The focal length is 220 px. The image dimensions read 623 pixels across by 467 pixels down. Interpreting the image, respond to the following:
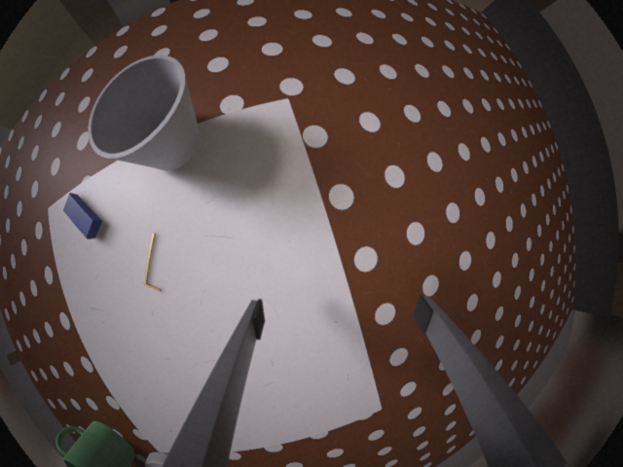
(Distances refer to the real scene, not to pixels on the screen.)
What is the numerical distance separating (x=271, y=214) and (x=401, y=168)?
5.24 inches

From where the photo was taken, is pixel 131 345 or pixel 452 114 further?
pixel 452 114

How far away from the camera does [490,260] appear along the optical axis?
0.750 ft

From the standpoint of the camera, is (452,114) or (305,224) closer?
(305,224)

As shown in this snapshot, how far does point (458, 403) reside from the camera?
0.748 feet

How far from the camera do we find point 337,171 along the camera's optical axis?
192 mm

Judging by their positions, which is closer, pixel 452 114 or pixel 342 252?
pixel 342 252

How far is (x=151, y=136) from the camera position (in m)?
0.10

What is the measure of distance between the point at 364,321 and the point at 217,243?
0.490 ft

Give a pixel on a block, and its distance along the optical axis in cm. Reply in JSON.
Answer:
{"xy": [82, 216], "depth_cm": 13.4}

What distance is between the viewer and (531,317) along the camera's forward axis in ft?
0.86

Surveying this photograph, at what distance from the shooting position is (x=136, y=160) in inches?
4.22

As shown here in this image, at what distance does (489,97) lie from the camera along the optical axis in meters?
0.24

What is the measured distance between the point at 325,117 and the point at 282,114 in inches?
1.57

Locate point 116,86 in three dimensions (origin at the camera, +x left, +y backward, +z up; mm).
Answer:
(141, -92, 106)

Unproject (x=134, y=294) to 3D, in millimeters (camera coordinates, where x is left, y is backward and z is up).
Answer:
(165, -159, -57)

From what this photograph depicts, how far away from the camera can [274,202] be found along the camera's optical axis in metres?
0.18

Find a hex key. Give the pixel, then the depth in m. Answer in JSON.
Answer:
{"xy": [148, 266], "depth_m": 0.160}

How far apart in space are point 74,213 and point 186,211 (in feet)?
0.44

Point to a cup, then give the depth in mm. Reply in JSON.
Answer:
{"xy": [141, 114], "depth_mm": 132}
